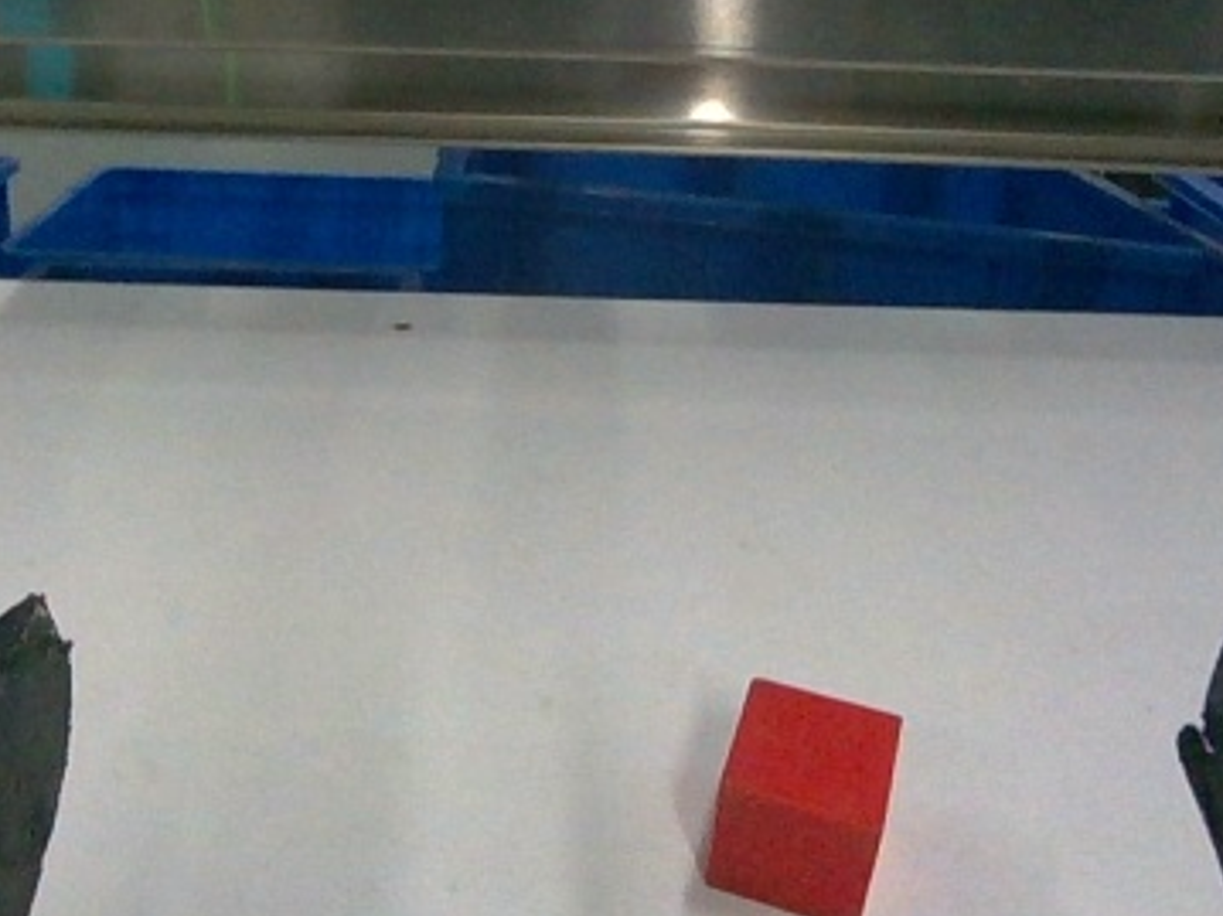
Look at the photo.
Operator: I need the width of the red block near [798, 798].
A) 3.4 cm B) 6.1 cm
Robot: A
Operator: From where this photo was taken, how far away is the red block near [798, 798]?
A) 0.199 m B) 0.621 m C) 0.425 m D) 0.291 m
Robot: D
